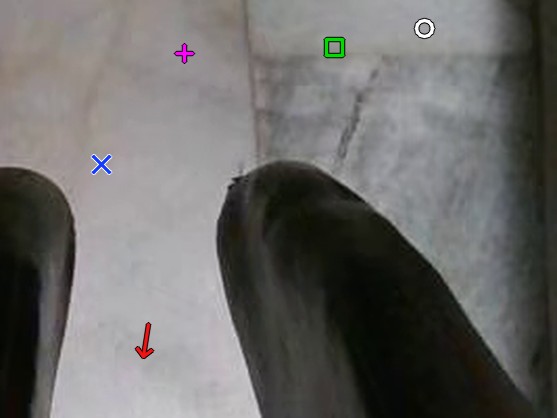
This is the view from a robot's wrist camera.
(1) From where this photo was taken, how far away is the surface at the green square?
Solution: roughly 74.0 centimeters
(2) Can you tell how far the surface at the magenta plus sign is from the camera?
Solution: roughly 69.3 centimeters
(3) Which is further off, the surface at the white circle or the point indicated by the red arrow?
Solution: the surface at the white circle
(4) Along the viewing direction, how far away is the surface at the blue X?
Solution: roughly 66.0 centimeters
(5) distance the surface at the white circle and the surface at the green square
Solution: roughly 8.4 centimeters
